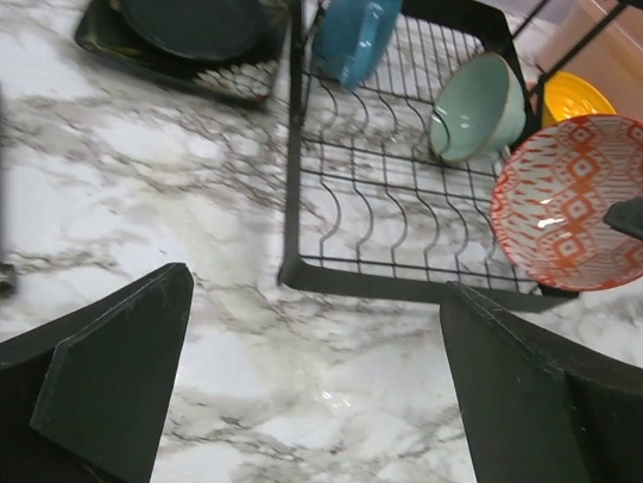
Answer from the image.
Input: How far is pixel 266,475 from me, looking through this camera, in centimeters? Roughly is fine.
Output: Its depth is about 35 centimeters.
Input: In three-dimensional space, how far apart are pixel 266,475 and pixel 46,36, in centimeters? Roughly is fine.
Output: That's roughly 45 centimeters.
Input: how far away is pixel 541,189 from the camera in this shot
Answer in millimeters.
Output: It's roughly 345 millimeters from the lens.
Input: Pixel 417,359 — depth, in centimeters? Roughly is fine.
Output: 43 centimeters or so.
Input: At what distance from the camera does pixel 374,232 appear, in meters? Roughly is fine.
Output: It's about 0.48 meters away.
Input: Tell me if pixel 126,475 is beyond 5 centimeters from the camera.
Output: yep
